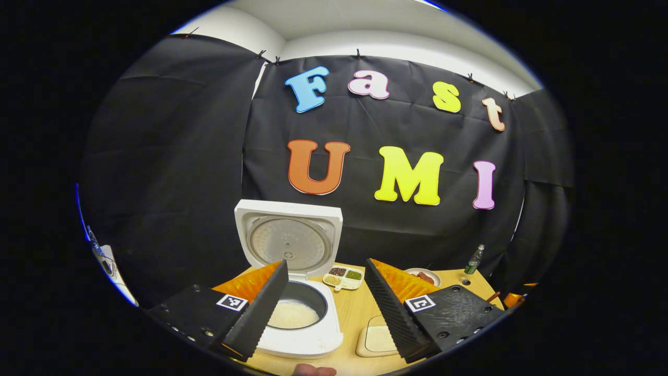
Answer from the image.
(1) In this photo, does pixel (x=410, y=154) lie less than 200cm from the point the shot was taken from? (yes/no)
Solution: Yes.
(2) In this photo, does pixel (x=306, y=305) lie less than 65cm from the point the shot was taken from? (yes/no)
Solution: Yes.
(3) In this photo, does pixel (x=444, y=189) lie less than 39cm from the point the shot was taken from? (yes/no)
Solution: No.
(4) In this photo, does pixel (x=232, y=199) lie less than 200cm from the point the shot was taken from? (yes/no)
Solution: Yes.
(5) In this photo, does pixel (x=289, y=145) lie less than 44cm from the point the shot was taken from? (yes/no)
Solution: No.
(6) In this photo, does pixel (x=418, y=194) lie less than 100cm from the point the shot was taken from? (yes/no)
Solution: Yes.
